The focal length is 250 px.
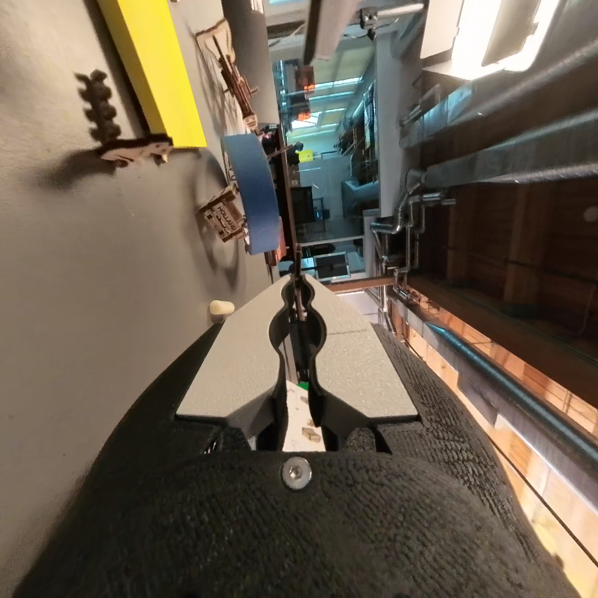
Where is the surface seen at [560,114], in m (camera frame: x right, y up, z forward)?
(2.495, 1.761, 2.394)

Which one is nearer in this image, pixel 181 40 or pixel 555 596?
pixel 555 596

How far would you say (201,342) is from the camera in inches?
3.46

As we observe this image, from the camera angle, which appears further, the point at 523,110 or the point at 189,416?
the point at 523,110

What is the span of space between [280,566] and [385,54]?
604.4 centimetres

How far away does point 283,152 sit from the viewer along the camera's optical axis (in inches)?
81.44

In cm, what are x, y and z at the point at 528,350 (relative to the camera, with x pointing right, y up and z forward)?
(232.5, -51.9, 254.0)

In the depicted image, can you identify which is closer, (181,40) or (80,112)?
(80,112)

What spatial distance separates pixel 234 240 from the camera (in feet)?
0.83

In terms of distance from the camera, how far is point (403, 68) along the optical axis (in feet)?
13.87

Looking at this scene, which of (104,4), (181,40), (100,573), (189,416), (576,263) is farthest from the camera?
(576,263)

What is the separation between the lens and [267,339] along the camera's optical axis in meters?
0.09

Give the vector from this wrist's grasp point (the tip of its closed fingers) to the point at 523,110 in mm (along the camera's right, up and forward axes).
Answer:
(2442, 2038, 2580)

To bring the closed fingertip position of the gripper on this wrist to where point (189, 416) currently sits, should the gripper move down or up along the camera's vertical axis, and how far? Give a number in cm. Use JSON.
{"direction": "down", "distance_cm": 4.4}

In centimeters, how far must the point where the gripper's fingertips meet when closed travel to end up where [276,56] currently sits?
571.2

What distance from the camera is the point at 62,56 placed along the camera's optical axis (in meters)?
0.08

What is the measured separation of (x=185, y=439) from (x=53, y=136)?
9.1 centimetres

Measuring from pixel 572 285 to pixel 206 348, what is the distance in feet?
12.23

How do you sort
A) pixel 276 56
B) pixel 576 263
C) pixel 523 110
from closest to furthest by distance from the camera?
1. pixel 576 263
2. pixel 523 110
3. pixel 276 56

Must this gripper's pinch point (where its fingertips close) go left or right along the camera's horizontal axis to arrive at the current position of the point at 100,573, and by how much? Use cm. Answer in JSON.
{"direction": "left", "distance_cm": 3.0}

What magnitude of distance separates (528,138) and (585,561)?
161.16 inches

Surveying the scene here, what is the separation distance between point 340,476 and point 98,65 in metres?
0.15

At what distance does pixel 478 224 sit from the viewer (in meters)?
3.68

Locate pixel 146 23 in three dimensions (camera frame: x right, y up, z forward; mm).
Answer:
(-71, 128, 116)

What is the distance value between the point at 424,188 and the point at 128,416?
5150 mm

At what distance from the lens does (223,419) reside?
0.209 feet

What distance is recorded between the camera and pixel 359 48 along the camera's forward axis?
15.261 ft
